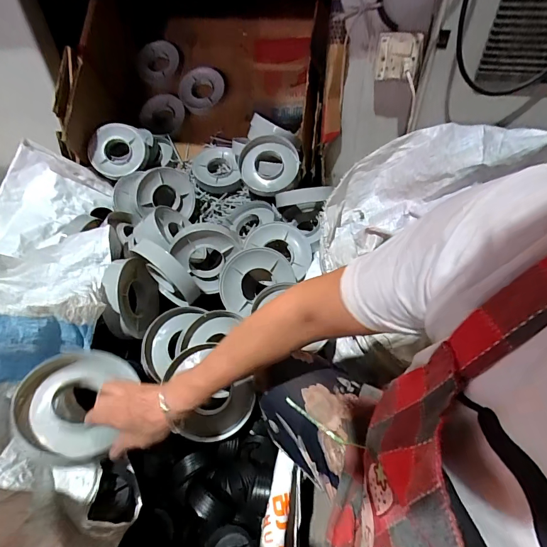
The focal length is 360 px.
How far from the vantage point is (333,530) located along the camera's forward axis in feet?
1.314

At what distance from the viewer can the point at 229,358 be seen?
1.433ft

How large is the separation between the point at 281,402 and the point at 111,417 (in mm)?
226

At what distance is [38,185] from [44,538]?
3.140 ft

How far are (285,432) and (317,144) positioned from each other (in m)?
0.687

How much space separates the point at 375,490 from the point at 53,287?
0.665 metres

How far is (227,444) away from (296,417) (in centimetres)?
18.8

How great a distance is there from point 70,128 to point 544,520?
1.142 meters

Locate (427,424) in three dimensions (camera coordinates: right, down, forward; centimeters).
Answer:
(9.9, 9.7, 22.8)

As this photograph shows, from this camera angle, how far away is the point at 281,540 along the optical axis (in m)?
0.495

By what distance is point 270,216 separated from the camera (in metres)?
0.988

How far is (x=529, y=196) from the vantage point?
0.217 meters

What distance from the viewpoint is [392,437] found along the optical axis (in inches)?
10.08

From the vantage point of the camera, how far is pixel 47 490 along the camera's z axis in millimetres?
481

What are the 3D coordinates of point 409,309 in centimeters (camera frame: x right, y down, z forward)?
(11.1, 2.9, 28.9)

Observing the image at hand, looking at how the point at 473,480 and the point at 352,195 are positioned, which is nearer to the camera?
the point at 473,480

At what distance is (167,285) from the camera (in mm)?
730

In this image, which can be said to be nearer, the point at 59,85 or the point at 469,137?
the point at 469,137

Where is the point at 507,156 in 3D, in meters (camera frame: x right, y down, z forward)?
(0.400, -0.199, 0.608)

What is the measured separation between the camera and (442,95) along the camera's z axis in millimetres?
978

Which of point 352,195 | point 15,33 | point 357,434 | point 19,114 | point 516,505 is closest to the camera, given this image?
point 516,505

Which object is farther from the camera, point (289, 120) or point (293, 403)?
point (289, 120)

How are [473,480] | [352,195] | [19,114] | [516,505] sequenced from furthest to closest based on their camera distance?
[19,114]
[352,195]
[473,480]
[516,505]
